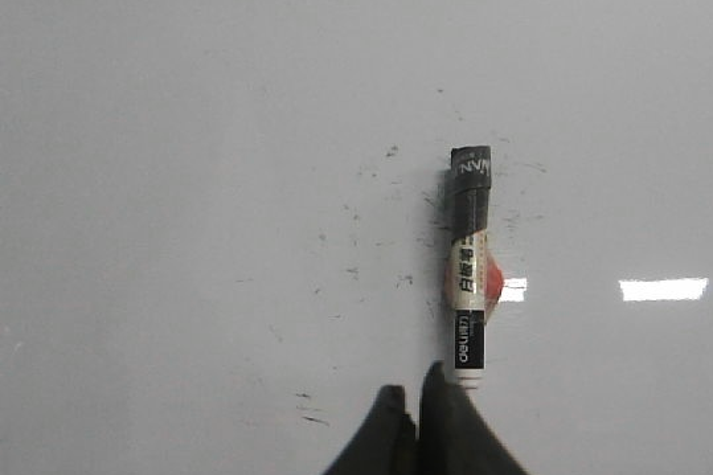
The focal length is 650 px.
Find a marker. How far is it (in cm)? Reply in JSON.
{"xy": [468, 160], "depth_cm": 31.1}
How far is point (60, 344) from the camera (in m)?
0.335
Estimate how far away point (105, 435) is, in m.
0.330
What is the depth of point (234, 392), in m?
0.331
